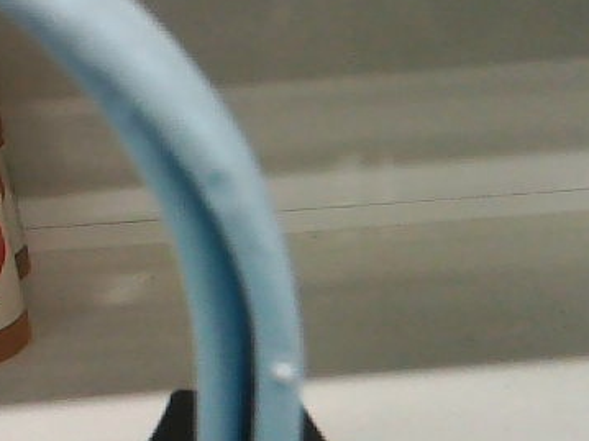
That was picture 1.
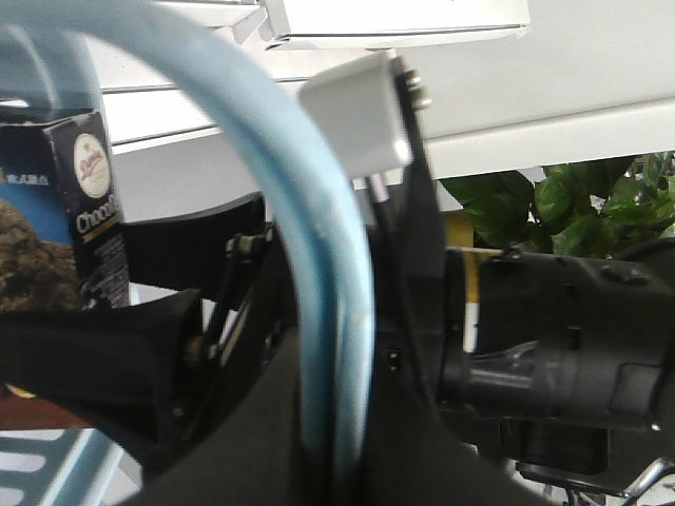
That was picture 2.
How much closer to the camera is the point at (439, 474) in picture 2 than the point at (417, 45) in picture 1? 21.4 inches
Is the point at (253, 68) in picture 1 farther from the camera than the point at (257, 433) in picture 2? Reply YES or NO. YES
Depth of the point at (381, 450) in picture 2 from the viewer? 2.9 inches
